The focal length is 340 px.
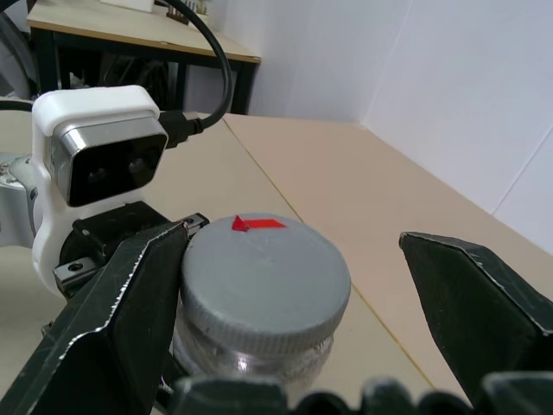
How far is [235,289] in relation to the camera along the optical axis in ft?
0.263

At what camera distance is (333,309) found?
87 millimetres

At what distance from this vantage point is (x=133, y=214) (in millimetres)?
169

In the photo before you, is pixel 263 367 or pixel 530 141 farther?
pixel 530 141

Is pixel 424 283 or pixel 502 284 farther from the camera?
pixel 424 283

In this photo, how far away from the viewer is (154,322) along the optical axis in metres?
0.073

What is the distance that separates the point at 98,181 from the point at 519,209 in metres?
0.680

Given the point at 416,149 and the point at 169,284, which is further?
the point at 416,149

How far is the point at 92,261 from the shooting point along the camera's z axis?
0.147 m

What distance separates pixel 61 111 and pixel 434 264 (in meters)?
0.132

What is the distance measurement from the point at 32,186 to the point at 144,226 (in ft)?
0.264

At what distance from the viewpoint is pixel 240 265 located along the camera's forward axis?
87 millimetres

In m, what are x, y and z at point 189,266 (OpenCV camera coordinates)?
(-0.021, 0.015, 0.086)

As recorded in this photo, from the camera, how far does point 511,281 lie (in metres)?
0.066

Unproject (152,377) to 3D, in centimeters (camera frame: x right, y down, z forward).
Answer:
(-2.5, 3.6, 7.1)

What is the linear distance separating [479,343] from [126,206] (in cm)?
15.9

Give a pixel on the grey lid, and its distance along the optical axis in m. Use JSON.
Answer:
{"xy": [263, 273], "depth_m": 0.086}

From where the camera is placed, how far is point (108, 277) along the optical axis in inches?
2.58
